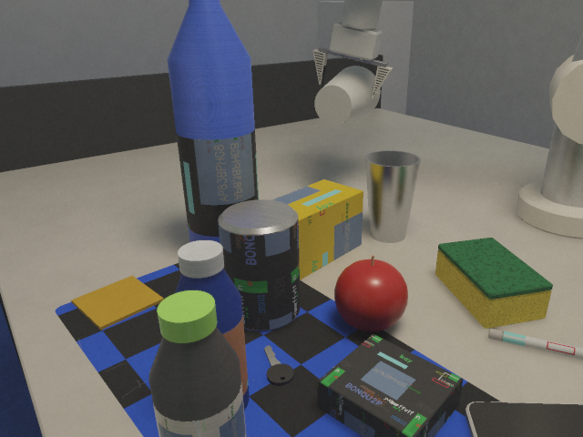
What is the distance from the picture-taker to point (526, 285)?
452mm

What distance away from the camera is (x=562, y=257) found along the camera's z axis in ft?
1.901

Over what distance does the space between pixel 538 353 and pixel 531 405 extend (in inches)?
3.09

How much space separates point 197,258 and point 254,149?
0.259 metres

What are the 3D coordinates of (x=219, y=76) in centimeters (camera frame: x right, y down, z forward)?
(-7.3, -14.3, 49.4)

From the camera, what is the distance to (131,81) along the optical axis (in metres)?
0.997

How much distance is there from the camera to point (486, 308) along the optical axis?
0.448 m

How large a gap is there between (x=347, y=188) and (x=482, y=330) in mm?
236

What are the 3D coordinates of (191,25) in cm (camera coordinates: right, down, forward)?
(-9.9, -19.4, 49.2)

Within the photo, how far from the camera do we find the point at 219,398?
0.870 feet

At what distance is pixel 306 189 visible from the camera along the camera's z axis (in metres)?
0.599

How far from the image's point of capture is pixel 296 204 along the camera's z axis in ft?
1.827

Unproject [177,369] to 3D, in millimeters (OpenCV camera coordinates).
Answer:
(-60, 79, 258)

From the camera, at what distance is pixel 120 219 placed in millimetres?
716

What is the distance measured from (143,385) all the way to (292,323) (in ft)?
0.477

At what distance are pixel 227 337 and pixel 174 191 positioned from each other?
51.4cm

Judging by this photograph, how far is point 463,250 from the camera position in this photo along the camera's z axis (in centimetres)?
51.8
